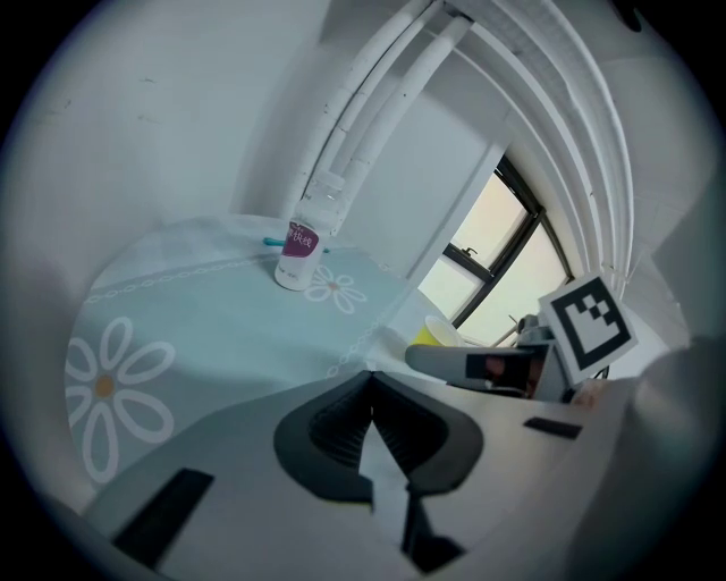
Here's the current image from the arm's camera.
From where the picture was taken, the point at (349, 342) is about 254 mm away.
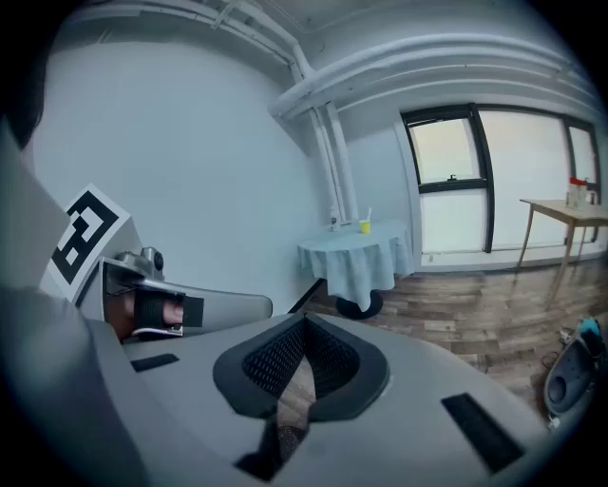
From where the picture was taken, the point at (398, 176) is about 1216 mm away.
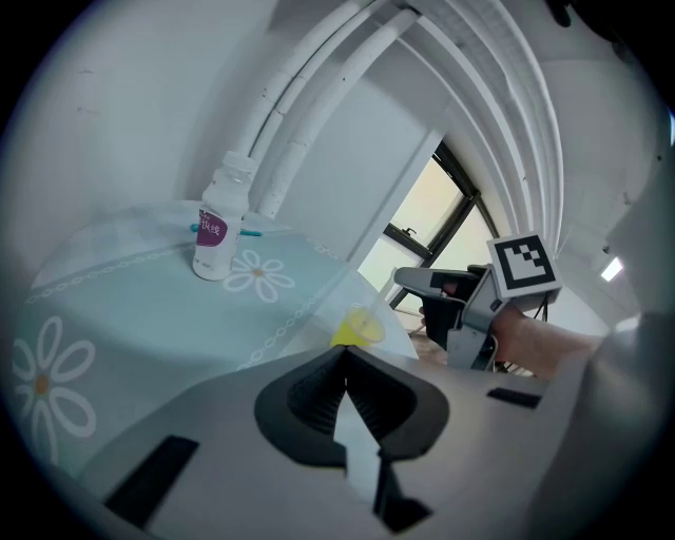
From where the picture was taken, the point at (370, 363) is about 79 mm away.
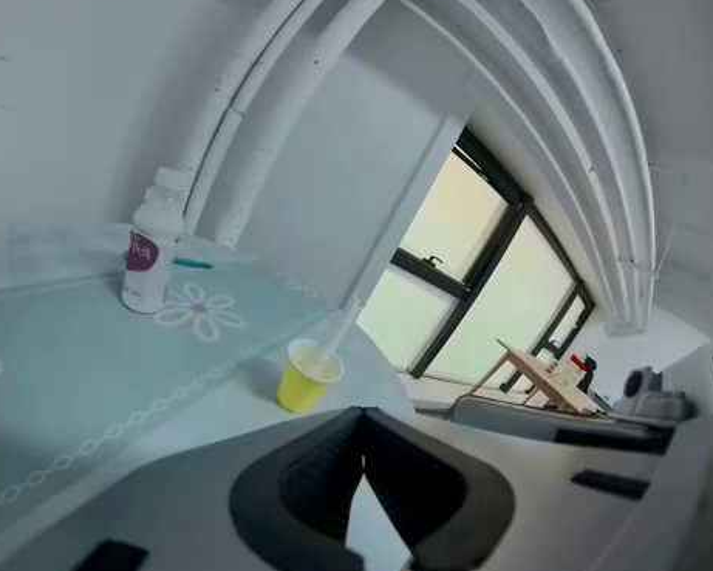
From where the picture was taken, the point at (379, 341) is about 1668 mm away.
